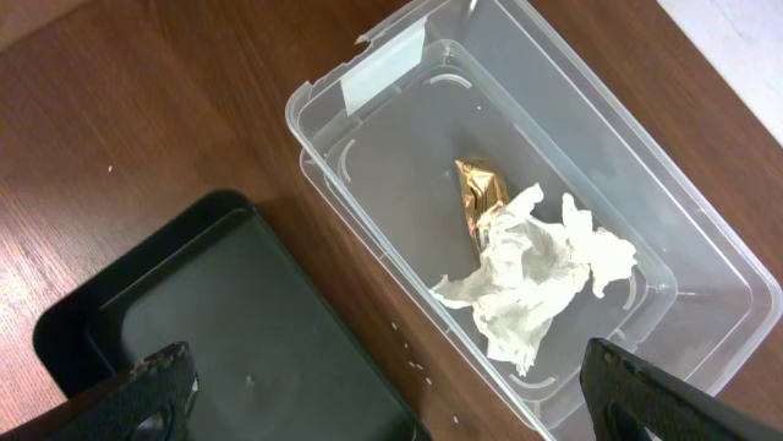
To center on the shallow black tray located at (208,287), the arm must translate left.
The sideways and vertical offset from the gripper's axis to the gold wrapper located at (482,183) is 7.5 centimetres to the right and 4.5 centimetres down.
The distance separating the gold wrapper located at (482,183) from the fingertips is 25.8 centimetres.
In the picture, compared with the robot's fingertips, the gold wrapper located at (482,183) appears higher.
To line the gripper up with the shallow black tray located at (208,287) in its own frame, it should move 15.6 centimetres to the left and 12.5 centimetres down.
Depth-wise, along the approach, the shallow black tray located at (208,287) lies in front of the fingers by 20.6 centimetres.
